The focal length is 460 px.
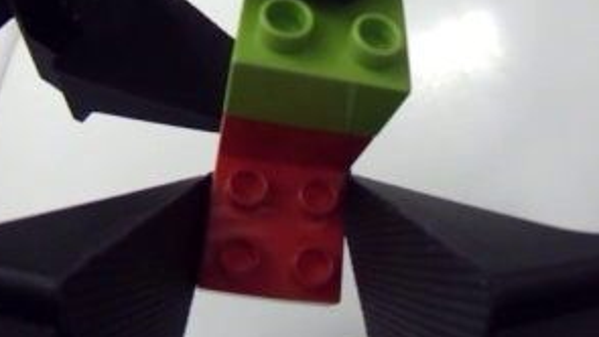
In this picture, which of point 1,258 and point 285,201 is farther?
point 285,201

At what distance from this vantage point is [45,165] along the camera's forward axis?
0.464 m

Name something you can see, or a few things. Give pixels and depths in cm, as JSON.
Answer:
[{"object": "green duplo brick", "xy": [321, 55], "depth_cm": 7.3}, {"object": "red duplo brick", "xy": [277, 226], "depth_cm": 9.9}]

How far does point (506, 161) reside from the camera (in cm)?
20.3

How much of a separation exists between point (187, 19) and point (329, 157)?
71 mm

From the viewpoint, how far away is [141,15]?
13.5 cm

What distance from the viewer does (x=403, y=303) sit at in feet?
0.232

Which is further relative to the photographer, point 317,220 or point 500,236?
point 317,220

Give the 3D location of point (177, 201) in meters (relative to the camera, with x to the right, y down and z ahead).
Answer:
(-0.021, 0.006, 0.078)

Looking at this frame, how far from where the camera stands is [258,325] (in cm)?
25.0

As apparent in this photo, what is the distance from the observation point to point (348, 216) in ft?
0.332

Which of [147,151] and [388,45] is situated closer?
[388,45]

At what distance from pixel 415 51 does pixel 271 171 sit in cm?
17.8

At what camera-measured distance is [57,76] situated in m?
0.124

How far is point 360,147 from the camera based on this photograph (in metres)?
0.095

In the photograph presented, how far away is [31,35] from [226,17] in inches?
10.17

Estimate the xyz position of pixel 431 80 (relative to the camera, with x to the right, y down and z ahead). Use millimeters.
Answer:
(72, -45, 239)
